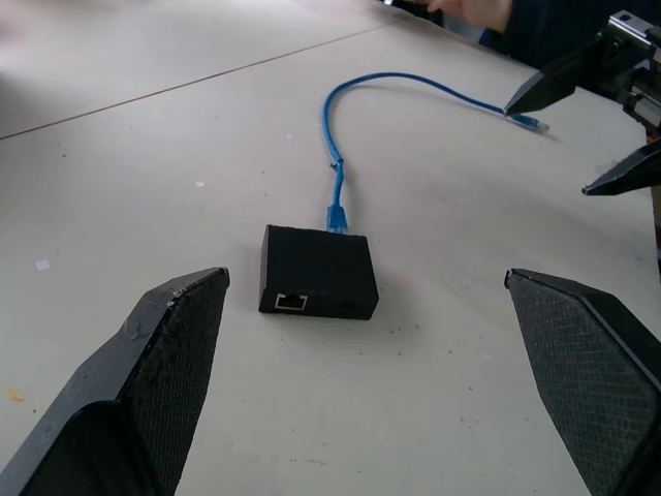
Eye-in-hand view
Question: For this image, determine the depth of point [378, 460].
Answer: It's 154 mm away.

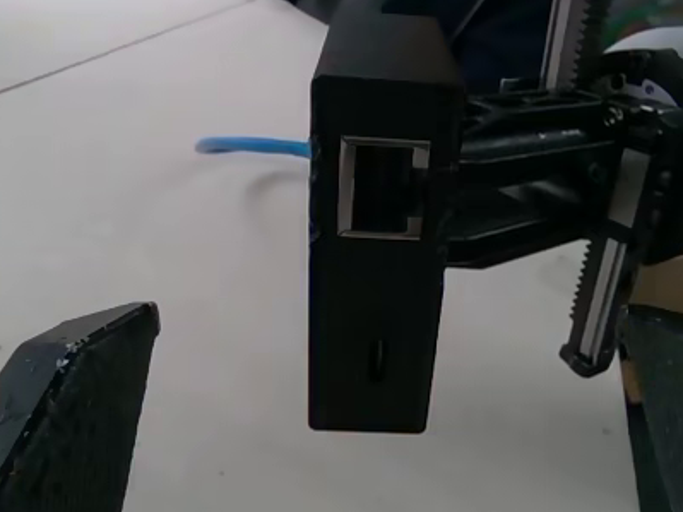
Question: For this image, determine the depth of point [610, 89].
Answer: It's 171 mm away.

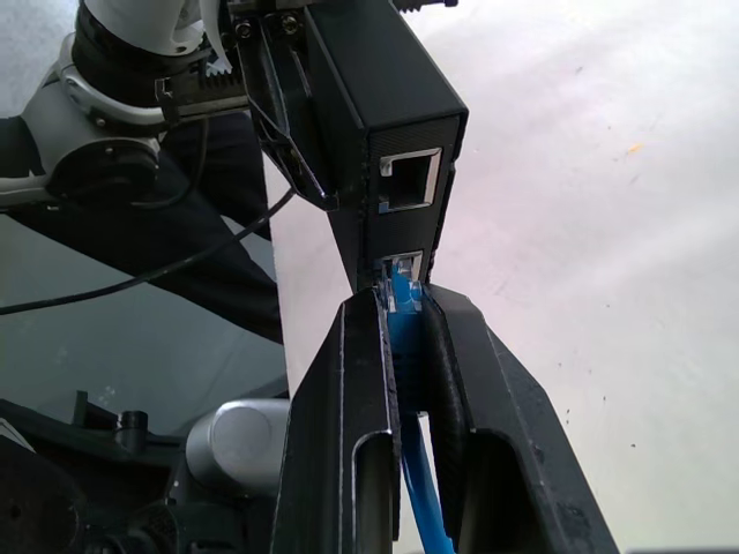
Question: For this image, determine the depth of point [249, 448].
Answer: It's 398 mm away.

